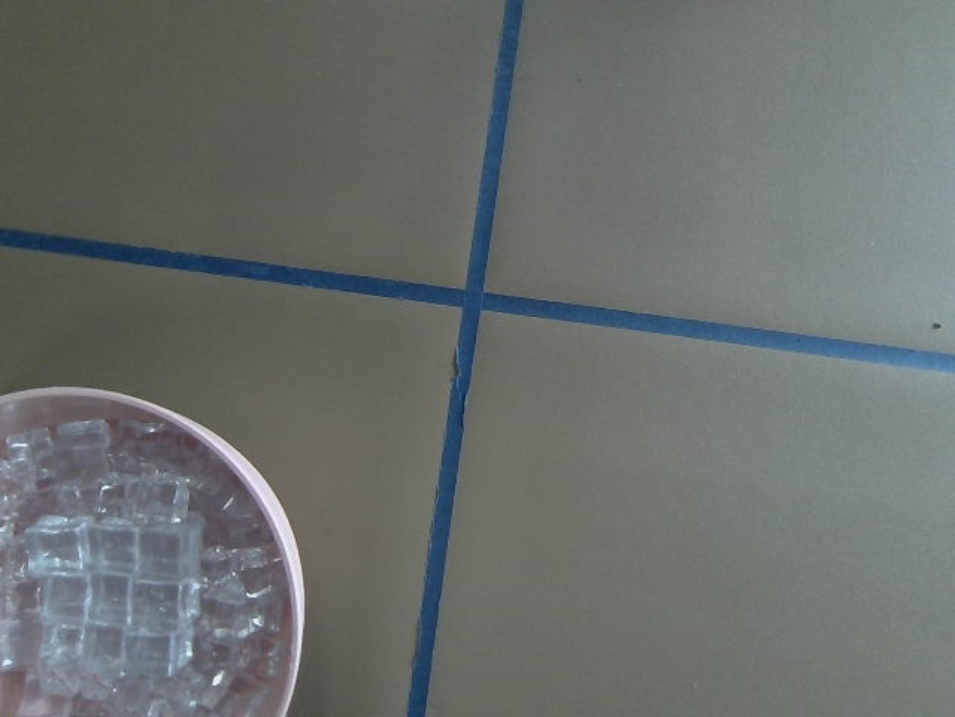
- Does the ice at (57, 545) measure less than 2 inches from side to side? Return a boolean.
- True
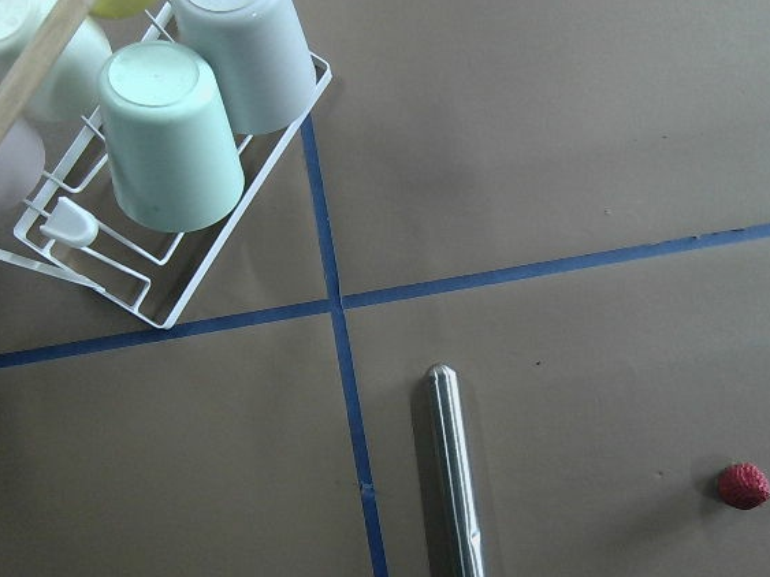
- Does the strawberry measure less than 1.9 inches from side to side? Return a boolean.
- True
